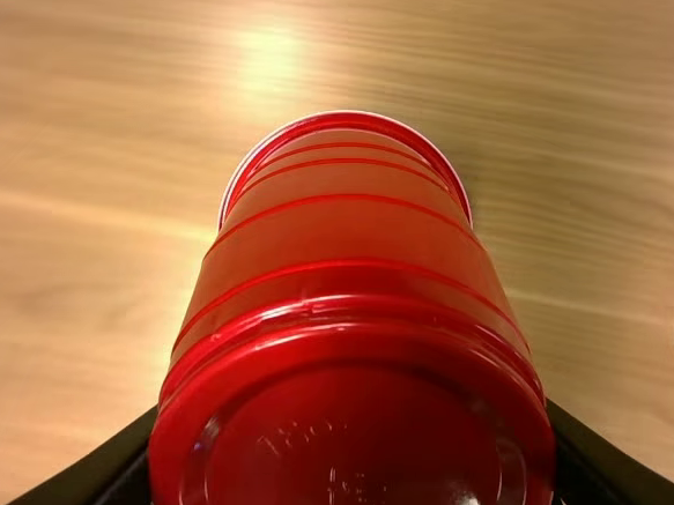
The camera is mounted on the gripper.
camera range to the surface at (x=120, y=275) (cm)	32.8
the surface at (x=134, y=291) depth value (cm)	32.8
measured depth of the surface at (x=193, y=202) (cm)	32.4
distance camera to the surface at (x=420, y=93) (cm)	32.0
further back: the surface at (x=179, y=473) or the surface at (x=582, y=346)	surface at (x=582, y=346)
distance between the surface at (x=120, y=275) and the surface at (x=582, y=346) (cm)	34.2
